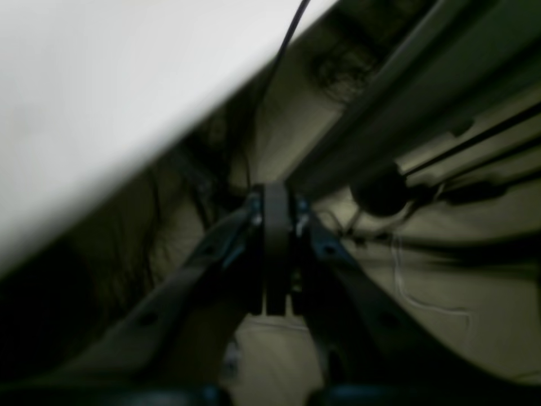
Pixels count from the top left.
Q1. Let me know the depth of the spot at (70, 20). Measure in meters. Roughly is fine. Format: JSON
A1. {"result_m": 0.17}

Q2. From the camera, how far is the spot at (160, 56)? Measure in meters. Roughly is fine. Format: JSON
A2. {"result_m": 0.18}

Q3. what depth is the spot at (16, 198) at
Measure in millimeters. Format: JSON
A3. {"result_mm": 148}

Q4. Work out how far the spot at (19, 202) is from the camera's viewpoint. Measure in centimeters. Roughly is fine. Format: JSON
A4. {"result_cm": 15}

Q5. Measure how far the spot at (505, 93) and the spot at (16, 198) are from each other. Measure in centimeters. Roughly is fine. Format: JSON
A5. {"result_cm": 24}

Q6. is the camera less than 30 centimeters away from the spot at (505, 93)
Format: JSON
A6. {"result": true}

